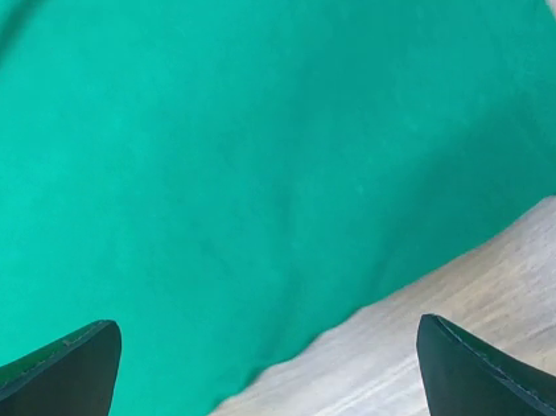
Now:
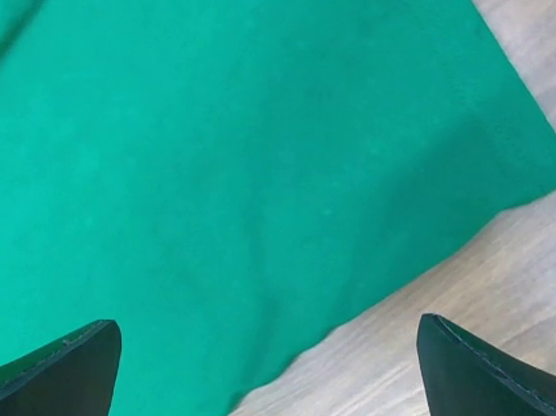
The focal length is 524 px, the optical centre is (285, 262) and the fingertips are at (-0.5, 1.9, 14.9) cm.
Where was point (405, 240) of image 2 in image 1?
[440, 222]
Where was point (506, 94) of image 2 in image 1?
out of view
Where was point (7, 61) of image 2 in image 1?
[34, 14]
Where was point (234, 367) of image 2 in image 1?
[254, 342]
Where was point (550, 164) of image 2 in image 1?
out of view
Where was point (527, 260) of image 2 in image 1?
out of view
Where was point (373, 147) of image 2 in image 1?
[412, 124]
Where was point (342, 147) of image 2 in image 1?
[380, 122]
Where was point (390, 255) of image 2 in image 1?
[424, 236]
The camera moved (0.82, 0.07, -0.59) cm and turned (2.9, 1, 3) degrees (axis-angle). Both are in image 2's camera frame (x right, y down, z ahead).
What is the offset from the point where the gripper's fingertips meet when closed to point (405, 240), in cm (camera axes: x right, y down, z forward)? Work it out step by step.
Same point in image 1: (440, 222)
Lens distortion: small
Corrected for the turn = (440, 222) rotated by (-2.9, -1, -3) degrees = (428, 241)
Shift in x = 428 − 405 = 23 px
Pixels from centre = 428 − 285 = 143 px
Depth = (focal length × move right − pixels from centre × move ahead) / shift = (524 × 0.82 − 143 × (-0.59)) / 23 = (429.68 − (-84.37)) / 23 = 514.05 / 23 = 22.3 cm
Right of the camera = (x − centre x) × depth / focal length = (405 − 285) × 22.3 / 524 = 5.1 cm
Down from the camera = (y − centre y) × depth / focal length = (240 − 262) × 22.3 / 524 = -0.9 cm
Offset = (right, down, depth) − fingertips = (5.1, -0.9, 22.3) − (-0.5, 1.9, 14.9) = (5.6, -2.8, 7.4) cm
Between the fingers? no
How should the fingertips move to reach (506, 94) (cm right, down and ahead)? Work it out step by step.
Same point in image 1: out of view, so can't triangulate
Depth ≈ 20.0 cm
Right of the camera = (x − centre x) × depth / focal length = (506 − 285) × 20.0 / 524 = 8.4 cm
Down from the camera = (y − centre y) × depth / focal length = (94 − 262) × 20.0 / 524 = -6.4 cm
Offset = (right, down, depth) − fingertips = (8.4, -6.4, 20.0) − (-0.5, 1.9, 14.9) = (8.9, -8.3, 5.1) cm
Between the fingers? no
